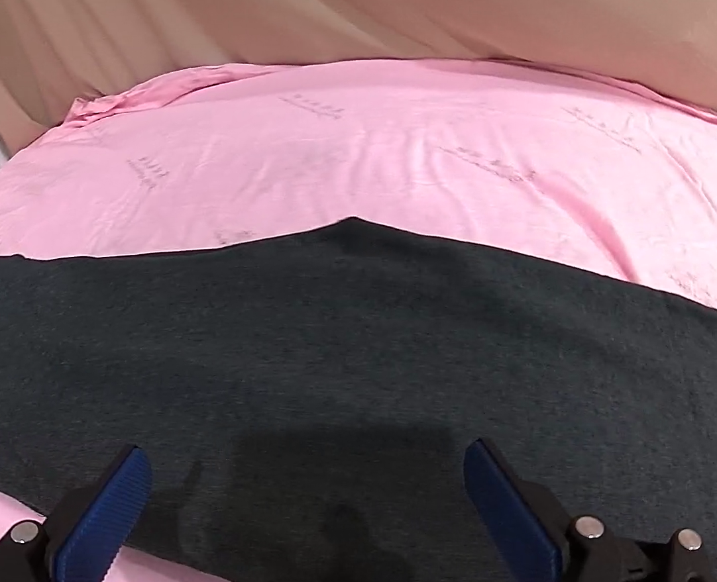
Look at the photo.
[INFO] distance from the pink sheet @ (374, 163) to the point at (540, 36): 31 cm
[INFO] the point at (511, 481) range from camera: 9 cm
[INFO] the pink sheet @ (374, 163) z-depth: 33 cm
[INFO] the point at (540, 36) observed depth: 39 cm
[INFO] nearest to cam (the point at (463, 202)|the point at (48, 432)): the point at (48, 432)
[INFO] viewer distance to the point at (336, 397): 17 cm
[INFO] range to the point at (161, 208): 31 cm
